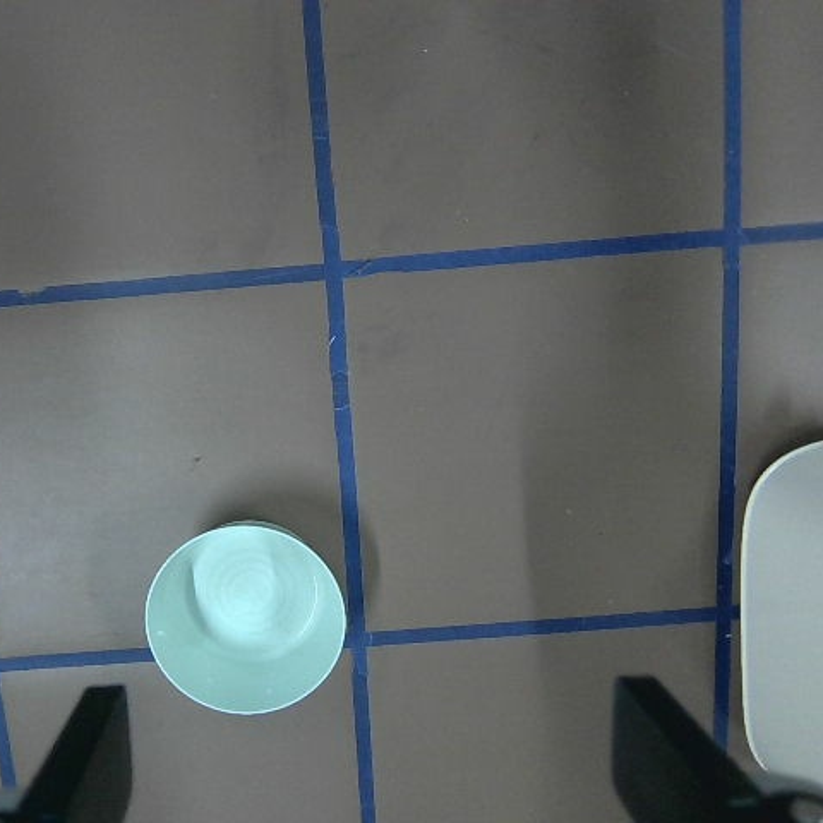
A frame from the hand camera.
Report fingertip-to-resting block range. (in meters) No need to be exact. The camera can't see the resting block from here.
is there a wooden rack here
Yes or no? no
Is a mint-green bowl in the frame? Yes or no? yes
